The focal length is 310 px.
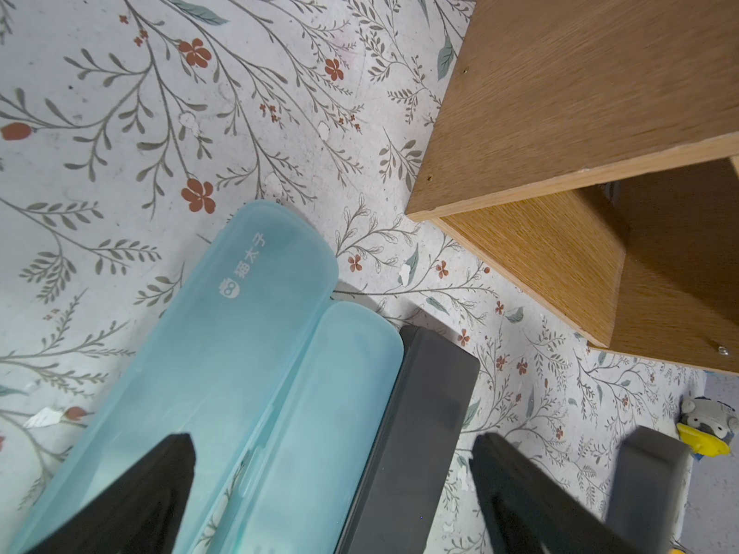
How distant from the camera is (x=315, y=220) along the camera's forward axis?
207 mm

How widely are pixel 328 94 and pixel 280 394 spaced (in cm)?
19.0

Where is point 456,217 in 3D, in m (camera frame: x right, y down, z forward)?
(0.066, -0.044, 0.252)

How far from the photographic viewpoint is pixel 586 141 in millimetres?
153

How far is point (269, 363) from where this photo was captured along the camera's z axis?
0.184 metres

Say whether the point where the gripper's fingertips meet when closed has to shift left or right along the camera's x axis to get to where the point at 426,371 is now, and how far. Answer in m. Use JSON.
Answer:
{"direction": "right", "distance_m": 0.048}

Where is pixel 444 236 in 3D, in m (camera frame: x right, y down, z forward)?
(0.062, -0.033, 0.274)

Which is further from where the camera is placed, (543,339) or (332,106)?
(543,339)

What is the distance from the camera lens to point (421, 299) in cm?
25.9

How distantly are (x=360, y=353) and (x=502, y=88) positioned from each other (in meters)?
0.193

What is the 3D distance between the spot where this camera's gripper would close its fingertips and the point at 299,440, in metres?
0.117

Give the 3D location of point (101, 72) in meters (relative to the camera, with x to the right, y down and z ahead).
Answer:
(-0.135, -0.097, 0.143)

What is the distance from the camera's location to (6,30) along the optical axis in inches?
4.88

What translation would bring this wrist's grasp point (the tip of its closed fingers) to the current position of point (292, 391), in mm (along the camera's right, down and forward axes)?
(-40, 18, 97)

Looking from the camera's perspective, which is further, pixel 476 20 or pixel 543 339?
pixel 543 339

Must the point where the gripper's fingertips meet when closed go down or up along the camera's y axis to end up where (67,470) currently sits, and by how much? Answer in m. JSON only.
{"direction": "down", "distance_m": 0.033}

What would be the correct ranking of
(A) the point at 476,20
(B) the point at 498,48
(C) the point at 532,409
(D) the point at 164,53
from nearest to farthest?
1. (D) the point at 164,53
2. (B) the point at 498,48
3. (A) the point at 476,20
4. (C) the point at 532,409

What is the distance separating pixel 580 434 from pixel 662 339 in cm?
13.2

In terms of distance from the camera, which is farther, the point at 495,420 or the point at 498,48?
the point at 495,420

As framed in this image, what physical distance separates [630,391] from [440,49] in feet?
1.607

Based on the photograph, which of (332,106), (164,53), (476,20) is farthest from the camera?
(476,20)

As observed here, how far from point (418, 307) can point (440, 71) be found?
0.191 meters

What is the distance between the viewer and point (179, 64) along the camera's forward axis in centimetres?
16.2

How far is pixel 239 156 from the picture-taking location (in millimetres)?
180

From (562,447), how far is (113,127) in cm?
48.2

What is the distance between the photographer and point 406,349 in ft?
0.760

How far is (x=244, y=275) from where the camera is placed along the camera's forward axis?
0.177 m
